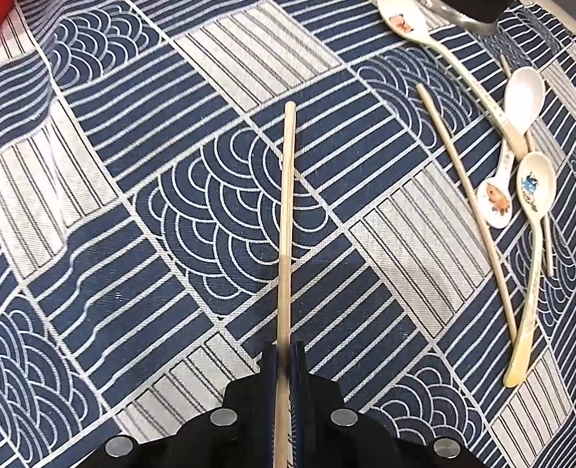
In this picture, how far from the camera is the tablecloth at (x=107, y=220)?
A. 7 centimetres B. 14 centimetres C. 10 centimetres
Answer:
B. 14 centimetres
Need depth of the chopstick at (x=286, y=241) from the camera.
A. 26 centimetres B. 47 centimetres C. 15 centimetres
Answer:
C. 15 centimetres
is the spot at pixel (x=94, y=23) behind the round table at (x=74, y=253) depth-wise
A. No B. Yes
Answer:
B. Yes
